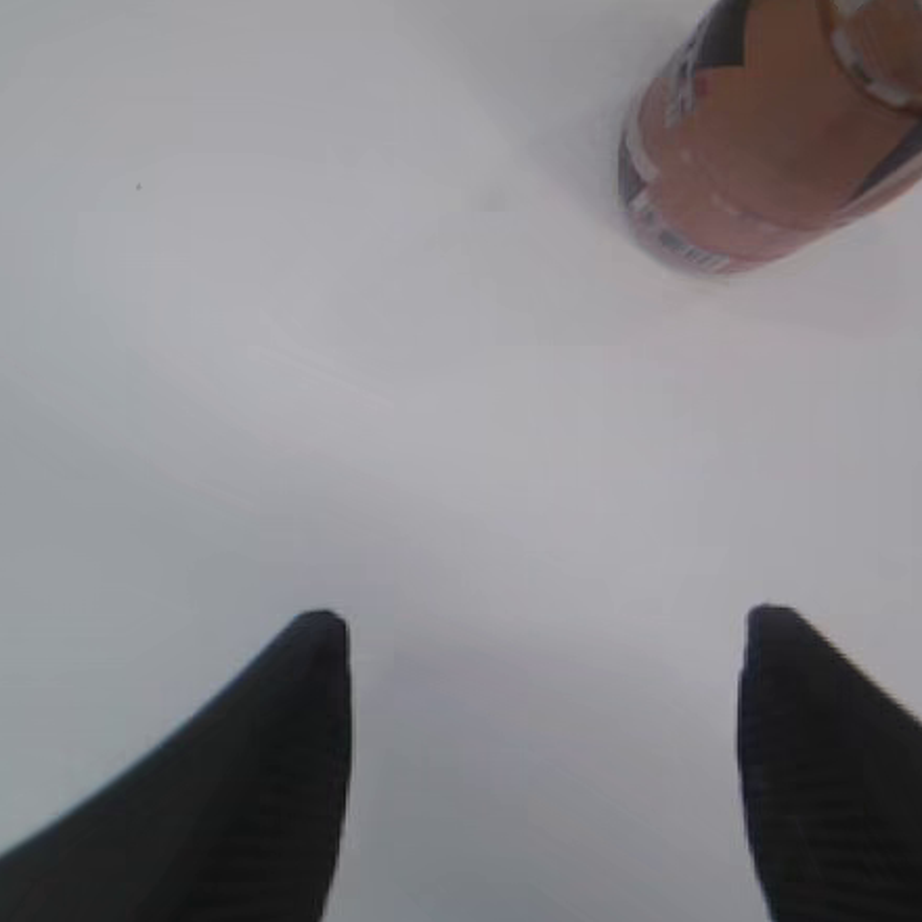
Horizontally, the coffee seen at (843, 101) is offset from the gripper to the right.
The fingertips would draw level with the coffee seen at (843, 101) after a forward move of 3 in.
